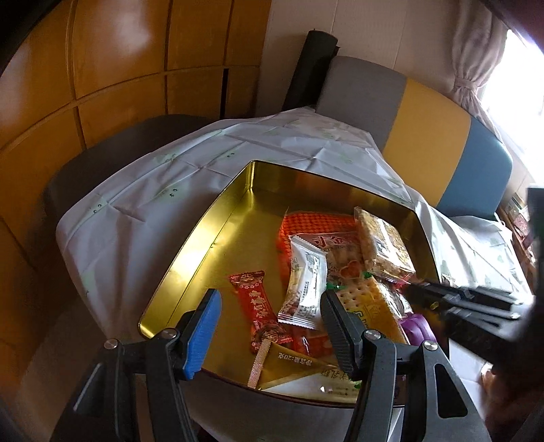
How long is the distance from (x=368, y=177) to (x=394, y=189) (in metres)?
0.070

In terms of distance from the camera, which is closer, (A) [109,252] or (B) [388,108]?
(A) [109,252]

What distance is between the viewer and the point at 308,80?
2.760 feet

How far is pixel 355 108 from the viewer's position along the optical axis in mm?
779

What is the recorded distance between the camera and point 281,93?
113.4cm

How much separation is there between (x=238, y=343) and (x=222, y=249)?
0.112m

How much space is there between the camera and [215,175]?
1.129 ft

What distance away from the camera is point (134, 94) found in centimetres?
49.4

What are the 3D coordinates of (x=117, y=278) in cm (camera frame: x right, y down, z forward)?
(-17.7, 4.7, 19.0)

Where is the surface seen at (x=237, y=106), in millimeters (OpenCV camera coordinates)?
(-204, -795, 1081)

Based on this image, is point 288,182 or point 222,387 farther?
point 288,182

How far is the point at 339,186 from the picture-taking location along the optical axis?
29.4cm

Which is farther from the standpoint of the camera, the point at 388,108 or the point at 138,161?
the point at 388,108

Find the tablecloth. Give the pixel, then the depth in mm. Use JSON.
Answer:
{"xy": [143, 190], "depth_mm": 295}

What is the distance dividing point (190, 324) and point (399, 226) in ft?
1.085

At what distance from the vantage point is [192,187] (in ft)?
1.035

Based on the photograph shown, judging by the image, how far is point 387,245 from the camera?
0.720ft

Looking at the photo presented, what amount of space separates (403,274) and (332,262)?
90 mm
